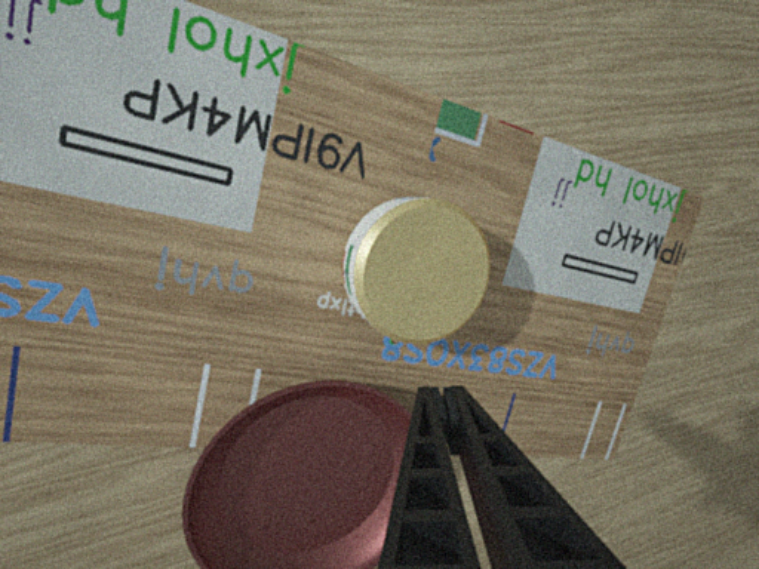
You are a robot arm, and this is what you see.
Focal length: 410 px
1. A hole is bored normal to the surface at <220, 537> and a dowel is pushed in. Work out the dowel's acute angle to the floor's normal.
about 41 deg
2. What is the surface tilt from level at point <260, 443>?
about 0 deg
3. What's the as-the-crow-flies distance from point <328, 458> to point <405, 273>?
about 0.139 m
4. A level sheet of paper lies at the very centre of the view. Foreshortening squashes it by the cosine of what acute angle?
about 22 deg
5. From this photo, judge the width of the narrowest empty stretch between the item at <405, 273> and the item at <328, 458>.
about 0.034 m
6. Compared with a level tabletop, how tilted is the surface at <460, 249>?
about 0 deg
